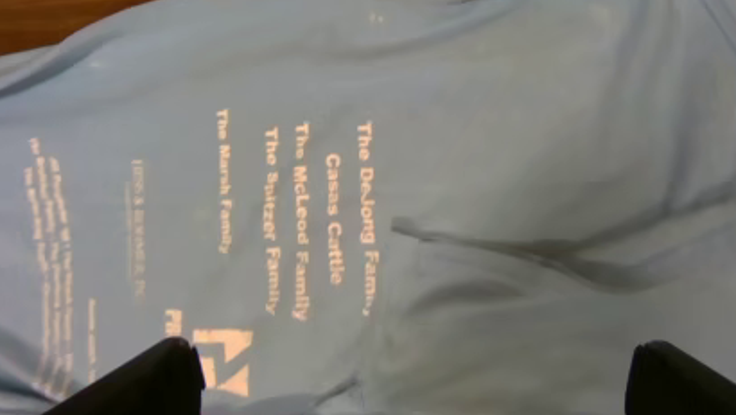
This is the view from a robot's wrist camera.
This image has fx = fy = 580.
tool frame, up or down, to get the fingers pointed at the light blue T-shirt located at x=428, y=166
It's down.
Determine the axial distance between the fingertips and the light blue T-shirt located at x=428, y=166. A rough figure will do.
Close to 9 inches.
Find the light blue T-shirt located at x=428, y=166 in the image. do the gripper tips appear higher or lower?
The gripper tips are lower in the image.
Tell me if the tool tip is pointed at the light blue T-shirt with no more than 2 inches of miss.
No.
